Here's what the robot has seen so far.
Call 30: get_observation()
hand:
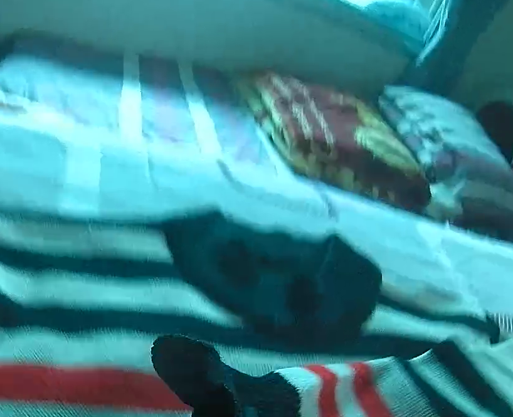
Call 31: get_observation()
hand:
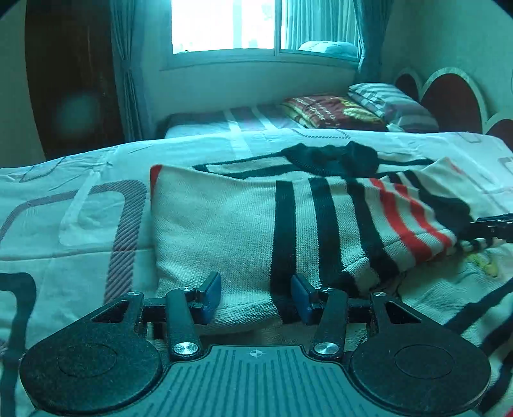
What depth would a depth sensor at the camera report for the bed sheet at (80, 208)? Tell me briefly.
Estimated at 22.9 cm.

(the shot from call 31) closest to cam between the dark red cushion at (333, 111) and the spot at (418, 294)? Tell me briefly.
The spot at (418, 294), I think.

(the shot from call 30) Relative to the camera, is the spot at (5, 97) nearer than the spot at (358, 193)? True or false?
true

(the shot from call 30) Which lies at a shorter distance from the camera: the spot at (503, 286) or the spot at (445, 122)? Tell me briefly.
The spot at (503, 286) sits closer.

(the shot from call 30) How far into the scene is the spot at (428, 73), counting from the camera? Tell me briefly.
Looks like 196.9 cm.

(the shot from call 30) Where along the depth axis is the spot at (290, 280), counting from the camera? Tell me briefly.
Looks like 26.5 cm.

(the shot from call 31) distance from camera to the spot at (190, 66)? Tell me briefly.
Estimated at 139.4 cm.

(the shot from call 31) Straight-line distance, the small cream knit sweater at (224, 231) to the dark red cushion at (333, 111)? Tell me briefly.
About 132.6 cm apart.

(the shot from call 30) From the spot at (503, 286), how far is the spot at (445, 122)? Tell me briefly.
132.1 cm

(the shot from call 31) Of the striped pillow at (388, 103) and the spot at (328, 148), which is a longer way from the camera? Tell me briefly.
I'd go with the striped pillow at (388, 103).

